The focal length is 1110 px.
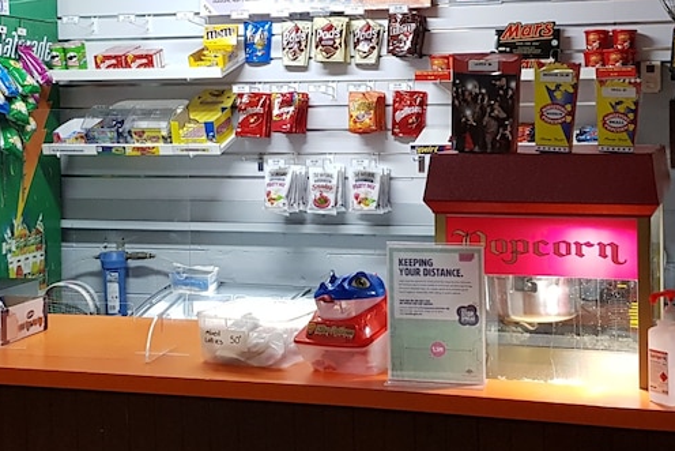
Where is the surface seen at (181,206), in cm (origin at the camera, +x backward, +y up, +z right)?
(-457, 8, -64)

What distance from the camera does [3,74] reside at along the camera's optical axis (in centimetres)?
529

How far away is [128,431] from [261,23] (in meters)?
3.06

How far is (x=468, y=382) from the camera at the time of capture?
2.72m

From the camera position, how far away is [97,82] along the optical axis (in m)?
5.81

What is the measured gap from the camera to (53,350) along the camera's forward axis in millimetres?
3116

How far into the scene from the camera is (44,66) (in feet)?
18.5

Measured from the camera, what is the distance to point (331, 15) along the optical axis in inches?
217

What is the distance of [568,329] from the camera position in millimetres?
2797

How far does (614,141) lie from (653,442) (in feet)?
2.40

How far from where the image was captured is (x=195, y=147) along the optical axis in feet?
17.0

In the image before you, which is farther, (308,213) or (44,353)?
(308,213)

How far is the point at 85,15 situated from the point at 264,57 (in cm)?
106

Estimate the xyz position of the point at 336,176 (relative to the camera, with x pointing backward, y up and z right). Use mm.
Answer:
(-5440, 239, -4)

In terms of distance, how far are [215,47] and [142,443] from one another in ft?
9.66

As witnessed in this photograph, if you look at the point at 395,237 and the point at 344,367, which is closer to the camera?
the point at 344,367

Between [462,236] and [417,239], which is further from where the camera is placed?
[417,239]

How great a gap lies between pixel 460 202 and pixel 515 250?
175mm

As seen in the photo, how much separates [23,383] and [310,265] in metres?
2.09

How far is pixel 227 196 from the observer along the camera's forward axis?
5.70 metres

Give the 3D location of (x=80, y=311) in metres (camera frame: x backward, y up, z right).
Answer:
(-4.47, -0.35, -1.04)
